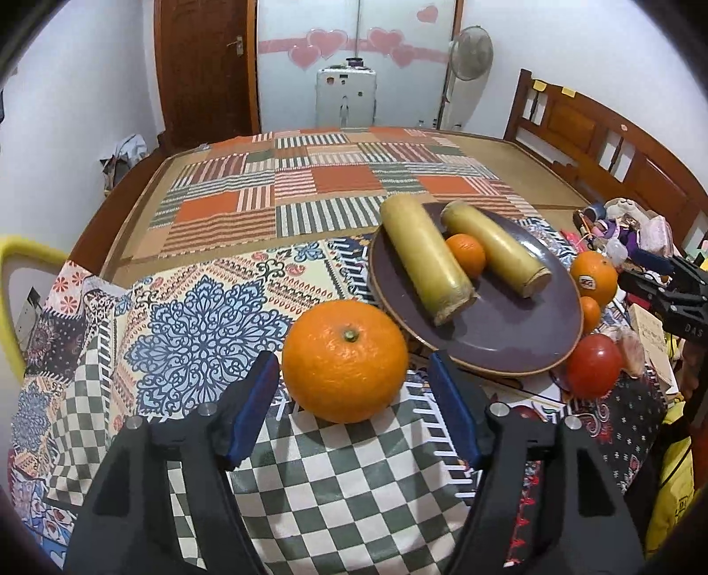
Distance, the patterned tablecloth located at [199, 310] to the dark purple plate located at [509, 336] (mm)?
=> 241 mm.
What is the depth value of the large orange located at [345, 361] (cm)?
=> 11.7 cm.
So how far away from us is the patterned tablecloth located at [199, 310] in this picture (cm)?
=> 19.5 cm.
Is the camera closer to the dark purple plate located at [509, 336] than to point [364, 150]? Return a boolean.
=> True
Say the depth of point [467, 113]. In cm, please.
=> 164.7 cm.
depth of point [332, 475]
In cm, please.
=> 12.2 cm.
